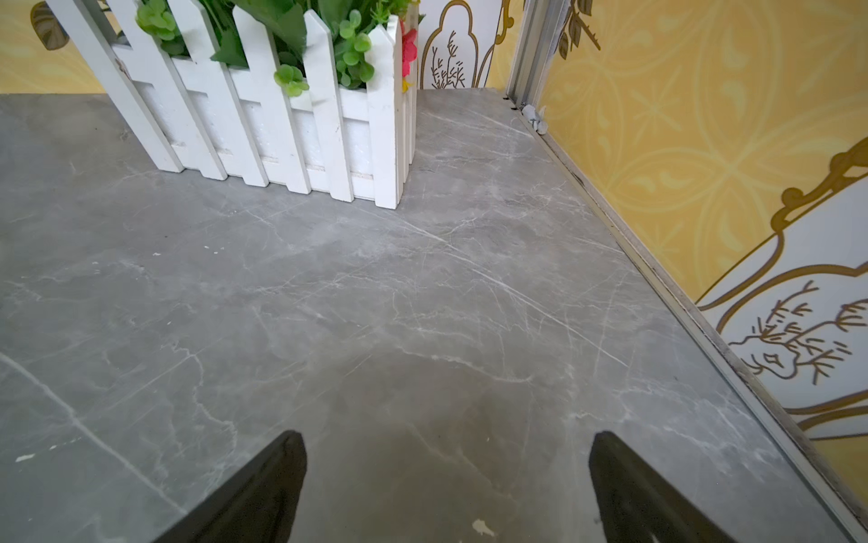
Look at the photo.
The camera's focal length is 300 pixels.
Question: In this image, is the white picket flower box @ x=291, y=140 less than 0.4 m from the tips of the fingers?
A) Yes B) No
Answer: A

